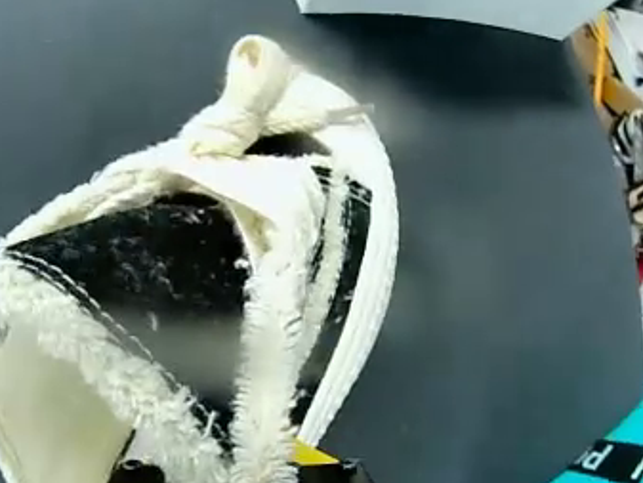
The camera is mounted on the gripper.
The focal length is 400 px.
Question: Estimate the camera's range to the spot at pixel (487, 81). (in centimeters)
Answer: 28.5 cm.

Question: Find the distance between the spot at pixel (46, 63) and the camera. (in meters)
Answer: 0.197 m.

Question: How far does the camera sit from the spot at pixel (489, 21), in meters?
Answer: 0.295 m.

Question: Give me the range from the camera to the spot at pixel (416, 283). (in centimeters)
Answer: 23.9 cm.

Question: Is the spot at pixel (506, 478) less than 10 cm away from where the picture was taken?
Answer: Nope.

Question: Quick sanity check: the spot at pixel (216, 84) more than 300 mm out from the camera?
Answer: Nope.

